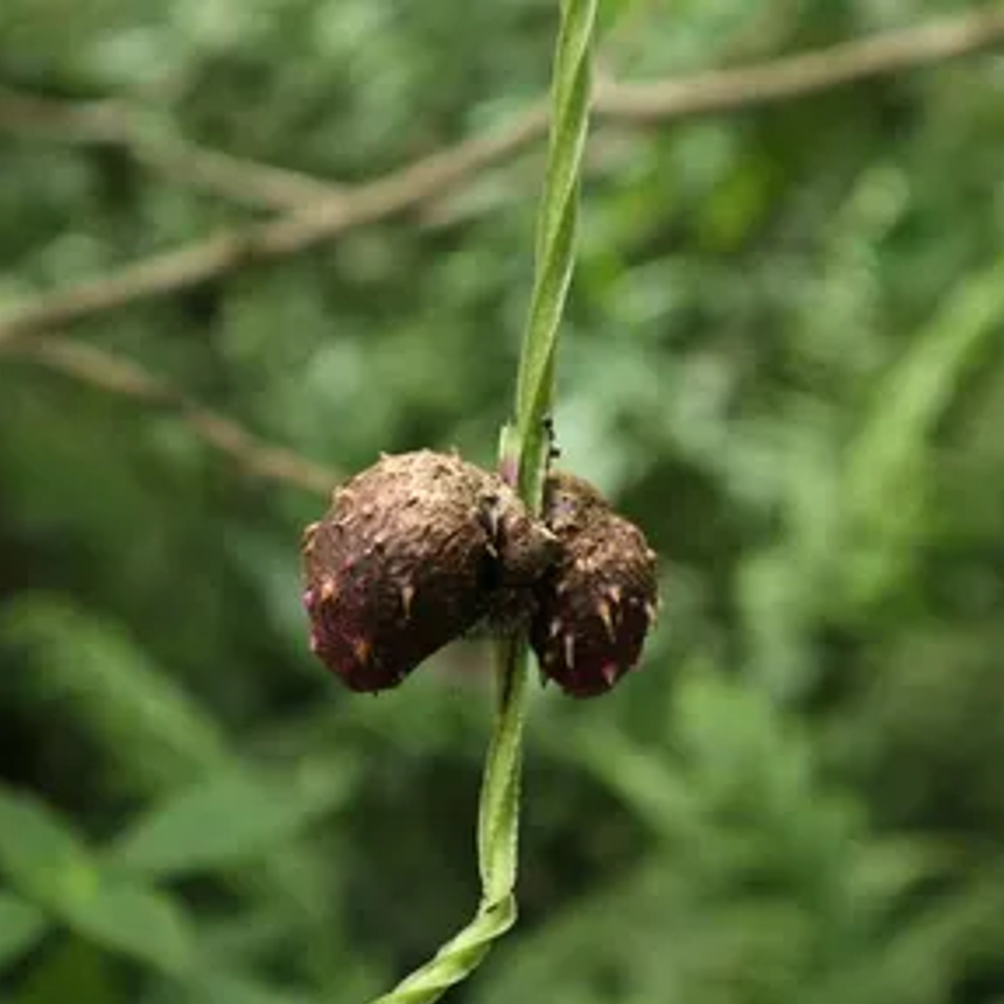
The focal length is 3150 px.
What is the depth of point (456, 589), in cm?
39.7
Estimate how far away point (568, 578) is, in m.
0.402
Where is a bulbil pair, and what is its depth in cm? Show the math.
Pixel: (474, 575)
Edges: (302, 561), (655, 585)
Apparent span = √((655 - 302)² + (585 - 561)²) = 354 px
Real span ≈ 4.5 cm
Distance = focal length × real span / apparent span = 3150 × 4.5 / 354 = 40.0 cm
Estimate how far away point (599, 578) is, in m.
0.403
